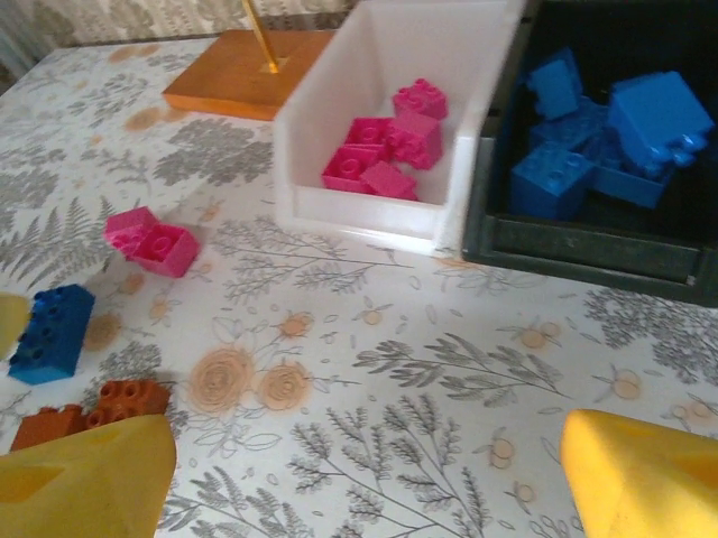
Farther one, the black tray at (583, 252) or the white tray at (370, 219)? white tray
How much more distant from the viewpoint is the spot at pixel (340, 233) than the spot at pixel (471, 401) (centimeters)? 4.5
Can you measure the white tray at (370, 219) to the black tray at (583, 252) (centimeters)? 11.4
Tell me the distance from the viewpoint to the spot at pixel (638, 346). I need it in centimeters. 21.9
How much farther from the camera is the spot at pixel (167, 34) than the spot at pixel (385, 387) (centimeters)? 32.9
